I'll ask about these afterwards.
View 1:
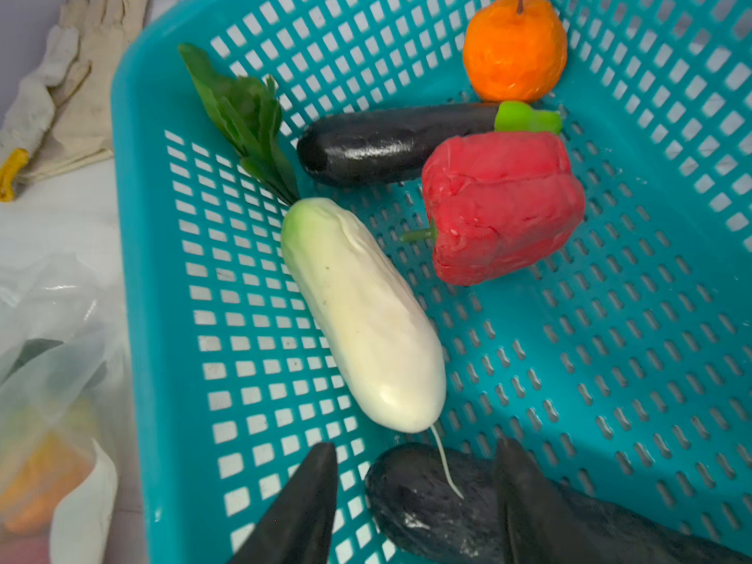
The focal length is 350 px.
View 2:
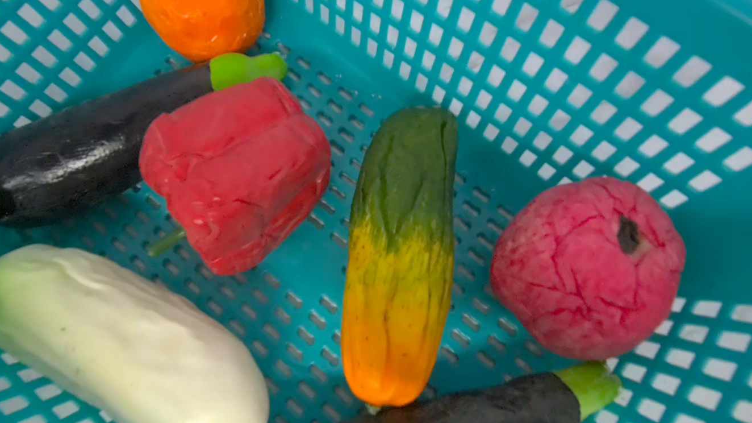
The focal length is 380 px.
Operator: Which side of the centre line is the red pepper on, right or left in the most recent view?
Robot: Left
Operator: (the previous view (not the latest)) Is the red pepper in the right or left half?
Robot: Right
